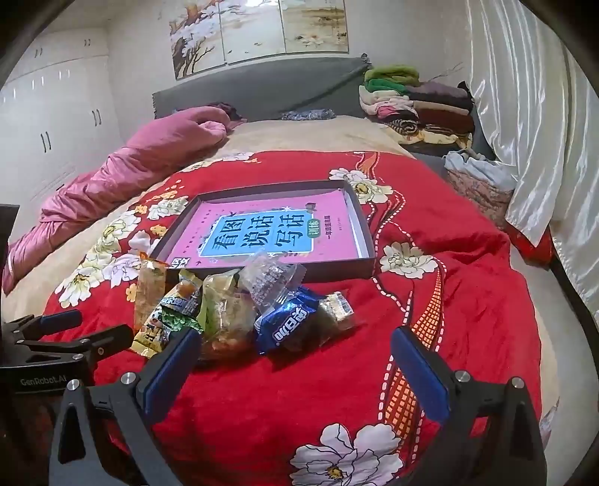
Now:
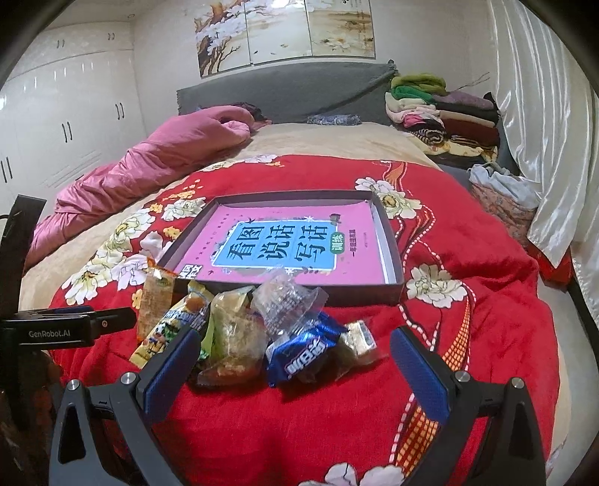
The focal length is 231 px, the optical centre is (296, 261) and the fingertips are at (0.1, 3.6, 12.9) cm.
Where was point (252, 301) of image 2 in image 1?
[239, 280]
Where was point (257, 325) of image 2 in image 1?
[245, 302]
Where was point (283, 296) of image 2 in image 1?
[266, 271]
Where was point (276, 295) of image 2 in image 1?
[260, 271]
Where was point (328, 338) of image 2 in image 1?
[309, 305]
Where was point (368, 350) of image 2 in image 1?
[347, 317]
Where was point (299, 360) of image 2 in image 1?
[284, 328]
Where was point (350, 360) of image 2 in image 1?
[331, 327]
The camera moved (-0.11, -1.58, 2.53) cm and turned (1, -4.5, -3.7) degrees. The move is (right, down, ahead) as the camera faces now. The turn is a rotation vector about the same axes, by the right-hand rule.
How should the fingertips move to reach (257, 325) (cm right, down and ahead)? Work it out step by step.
Same point in image 1: (245, 302)
Lens distortion: too large to triangulate
Estimated depth ≈ 19.1 cm
Right of the camera ≈ -3.4 cm
Down from the camera ≈ 5.5 cm
Offset = (right, down, depth) - fingertips = (-3.4, 5.5, 19.1) - (0.1, 3.6, 12.9) = (-3.5, 1.9, 6.2) cm
Between the fingers? no
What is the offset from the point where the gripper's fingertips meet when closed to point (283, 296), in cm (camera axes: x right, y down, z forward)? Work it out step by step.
Same point in image 1: (266, 271)
Lens distortion: small
Without the rotation = (266, 271) rotated by (-1, 4.5, 3.7) degrees = (284, 274)
Shift in y = 274 - 296 = -22 px
Pixels from centre = 274 - 261 = 13 px
Depth = (focal length · move down - pixels from centre · move ahead) / shift = (231 · (-1.58) - 13 · 2.53) / (-22) = (-364.98 - 32.89) / (-22) = -397.87 / (-22) = 18.1 cm
Right of the camera = (x - centre x) · depth / focal length = (283 - 296) · 18.1 / 231 = -1.0 cm
Down from the camera = (y - centre y) · depth / focal length = (296 - 261) · 18.1 / 231 = 2.7 cm
Offset = (right, down, depth) - fingertips = (-1.0, 2.7, 18.1) - (0.1, 3.6, 12.9) = (-1.1, -0.9, 5.2) cm
Between the fingers? no
